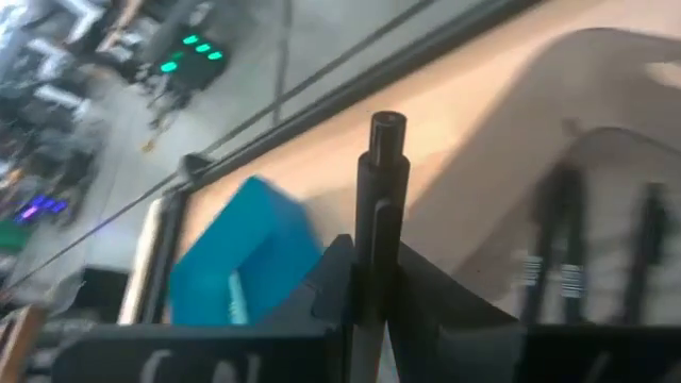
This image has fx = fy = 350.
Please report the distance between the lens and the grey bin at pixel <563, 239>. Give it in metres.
about 0.209m

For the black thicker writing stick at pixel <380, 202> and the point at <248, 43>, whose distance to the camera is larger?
the point at <248, 43>

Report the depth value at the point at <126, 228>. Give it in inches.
about 141.4in

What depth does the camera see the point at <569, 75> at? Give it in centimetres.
about 18.6cm

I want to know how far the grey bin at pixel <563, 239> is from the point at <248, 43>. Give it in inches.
about 130.5in

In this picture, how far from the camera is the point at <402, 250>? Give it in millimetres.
about 87mm

